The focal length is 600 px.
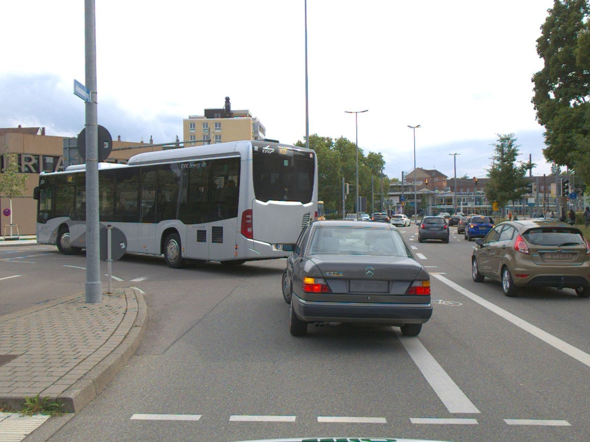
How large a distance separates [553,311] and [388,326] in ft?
14.2

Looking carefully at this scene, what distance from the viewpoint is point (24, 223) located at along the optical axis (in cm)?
4680

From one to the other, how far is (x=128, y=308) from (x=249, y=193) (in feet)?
18.6

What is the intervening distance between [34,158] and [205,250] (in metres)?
37.0

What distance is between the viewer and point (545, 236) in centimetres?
1089

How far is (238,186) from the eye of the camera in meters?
15.1

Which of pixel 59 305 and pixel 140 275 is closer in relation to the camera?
pixel 59 305

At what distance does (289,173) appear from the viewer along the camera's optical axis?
49.1 feet

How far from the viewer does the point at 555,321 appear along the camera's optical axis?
866cm

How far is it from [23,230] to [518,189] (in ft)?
122

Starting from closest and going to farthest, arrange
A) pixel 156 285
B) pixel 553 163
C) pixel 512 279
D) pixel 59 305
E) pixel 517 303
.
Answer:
1. pixel 59 305
2. pixel 517 303
3. pixel 512 279
4. pixel 156 285
5. pixel 553 163

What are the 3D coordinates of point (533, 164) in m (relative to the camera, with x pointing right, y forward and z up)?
(16.32, 40.15, 3.71)

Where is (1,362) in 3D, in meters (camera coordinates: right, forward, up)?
(-2.72, 5.65, -1.25)

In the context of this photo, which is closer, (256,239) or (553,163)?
(256,239)

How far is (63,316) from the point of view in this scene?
816 centimetres

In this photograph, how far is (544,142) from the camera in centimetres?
3816

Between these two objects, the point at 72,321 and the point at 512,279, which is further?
the point at 512,279

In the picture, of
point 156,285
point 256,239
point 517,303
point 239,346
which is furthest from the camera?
point 256,239

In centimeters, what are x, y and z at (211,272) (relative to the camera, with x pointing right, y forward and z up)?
(-218, 1565, -127)

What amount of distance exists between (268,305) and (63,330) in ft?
12.2

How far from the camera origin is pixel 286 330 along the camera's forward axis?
7949 millimetres

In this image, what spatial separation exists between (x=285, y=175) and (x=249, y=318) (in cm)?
643

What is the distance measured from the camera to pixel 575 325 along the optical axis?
8.40 metres
